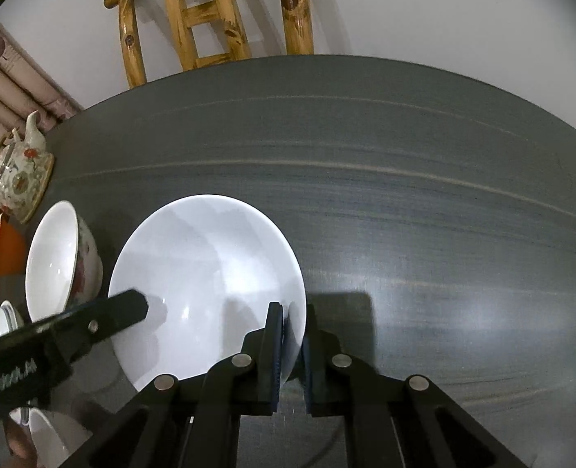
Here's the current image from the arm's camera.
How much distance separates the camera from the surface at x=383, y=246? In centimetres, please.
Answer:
15.2 centimetres
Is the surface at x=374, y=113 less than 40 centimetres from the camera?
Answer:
Yes
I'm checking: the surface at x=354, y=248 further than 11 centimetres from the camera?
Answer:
Yes
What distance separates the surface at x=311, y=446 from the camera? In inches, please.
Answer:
4.6 inches
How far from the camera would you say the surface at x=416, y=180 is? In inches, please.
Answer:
6.4 inches
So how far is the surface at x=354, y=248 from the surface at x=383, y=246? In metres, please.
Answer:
0.019 metres
